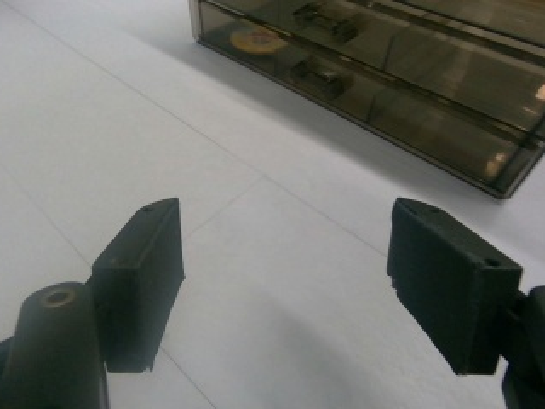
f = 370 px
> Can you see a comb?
no
> Which one is closer up, the point at (278, 28) or the point at (469, 292)?
The point at (469, 292) is nearer the lens.
